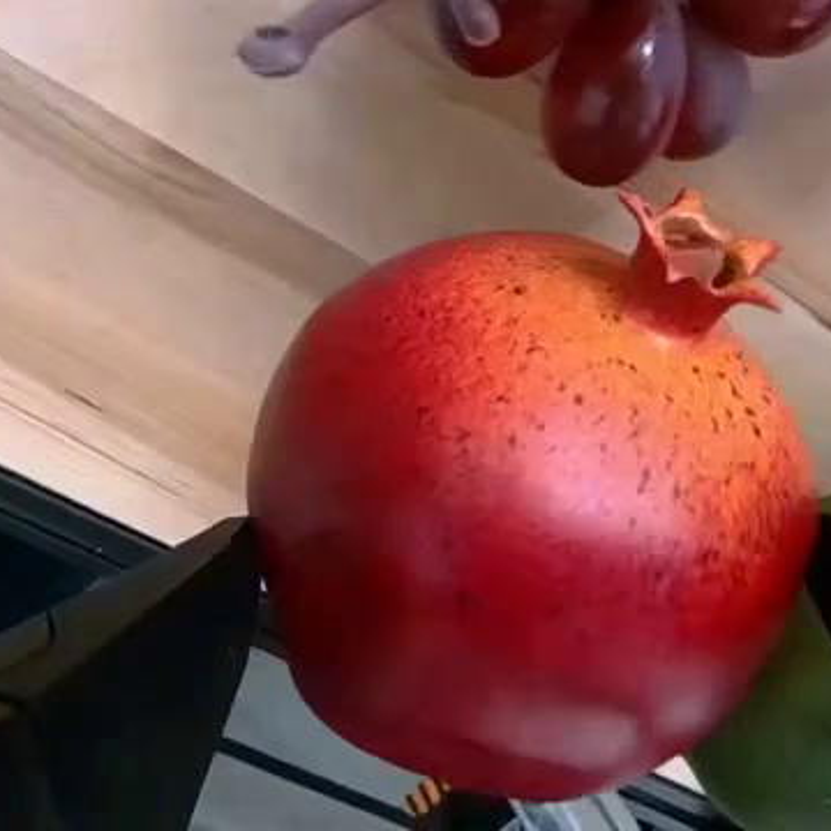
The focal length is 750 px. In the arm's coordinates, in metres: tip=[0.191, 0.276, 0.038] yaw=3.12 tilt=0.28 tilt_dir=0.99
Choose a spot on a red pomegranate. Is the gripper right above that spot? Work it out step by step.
Red pomegranate: pixel (536, 508)
Where the gripper would land: (537, 544)
Error right in the image ≈ -0.001 m
Error up in the image ≈ 0.025 m
Image right, in the arm's axes = (cos(yaw), sin(yaw)) = (cos(3.12), sin(3.12)) = (-1.000, 0.022)
Image up, in the arm's axes = (-sin(yaw), cos(yaw)) = (-0.022, -1.000)
Move = error right · image right + error up · image up = -0.001 · (-1.000, 0.022) + 0.025 · (-0.022, -1.000) = (0.000, -0.025) m
Target = tip + move = (0.191, 0.276) + (0.000, -0.025) = (0.191, 0.251) m
Distance to move = √(0.000² + (-0.025)²) = 0.025 m
Lined up (within 0.02 m)? 0.025 ≥ 0.02, so no
